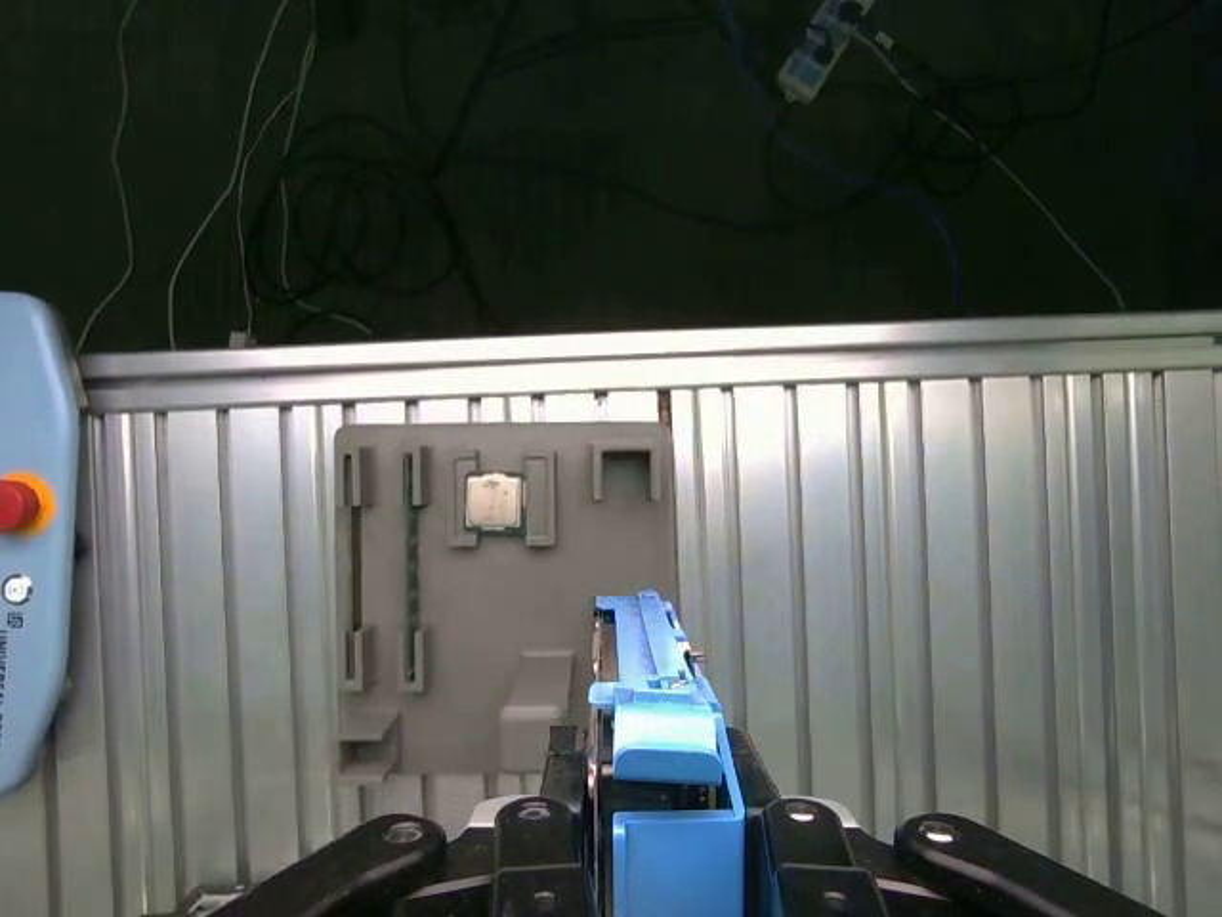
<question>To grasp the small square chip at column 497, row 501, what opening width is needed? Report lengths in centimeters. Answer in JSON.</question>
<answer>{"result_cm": 3.5}</answer>
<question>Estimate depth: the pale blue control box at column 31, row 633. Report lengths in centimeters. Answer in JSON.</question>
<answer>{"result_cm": 43.8}</answer>
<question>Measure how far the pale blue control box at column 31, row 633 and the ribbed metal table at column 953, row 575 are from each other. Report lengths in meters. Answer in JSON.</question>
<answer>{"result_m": 0.561}</answer>
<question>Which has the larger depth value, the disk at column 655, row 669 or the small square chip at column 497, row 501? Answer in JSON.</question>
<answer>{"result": "small square chip"}</answer>
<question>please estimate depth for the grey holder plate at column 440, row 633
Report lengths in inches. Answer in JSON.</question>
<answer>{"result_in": 18.4}</answer>
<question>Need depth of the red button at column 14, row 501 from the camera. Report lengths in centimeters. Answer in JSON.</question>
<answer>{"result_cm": 42.1}</answer>
